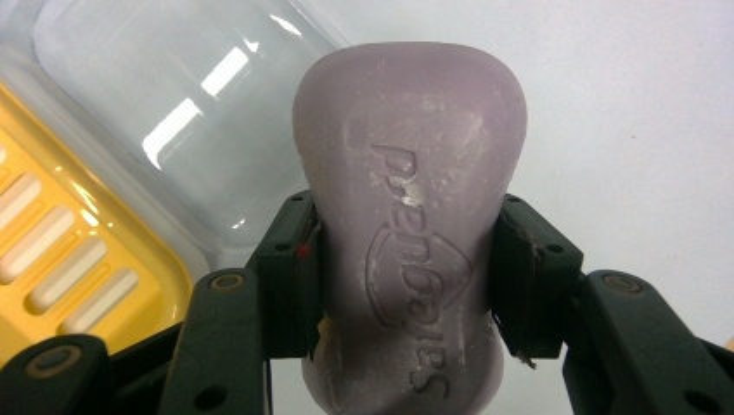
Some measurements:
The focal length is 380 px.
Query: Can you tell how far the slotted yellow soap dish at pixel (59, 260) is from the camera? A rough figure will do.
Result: 15 centimeters
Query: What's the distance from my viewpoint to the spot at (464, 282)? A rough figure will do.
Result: 7 centimeters
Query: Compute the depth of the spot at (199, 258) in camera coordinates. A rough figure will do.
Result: 15 centimeters
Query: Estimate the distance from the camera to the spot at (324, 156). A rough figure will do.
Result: 7 centimeters
